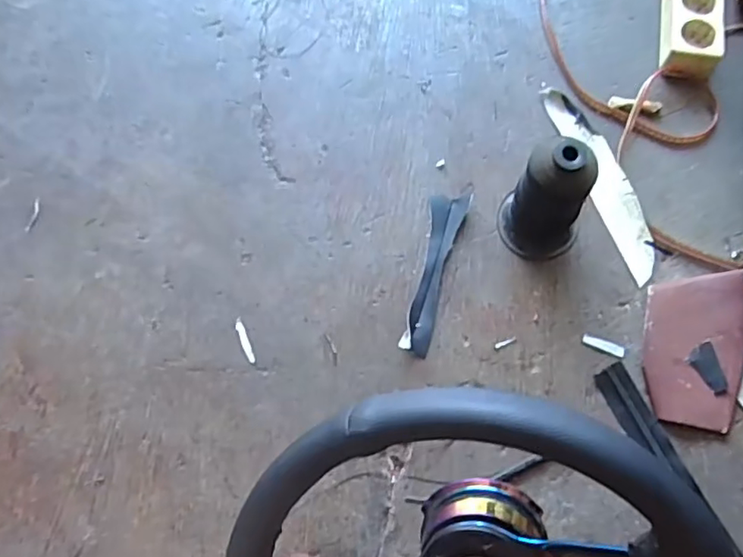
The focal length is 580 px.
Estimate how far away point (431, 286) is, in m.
0.558
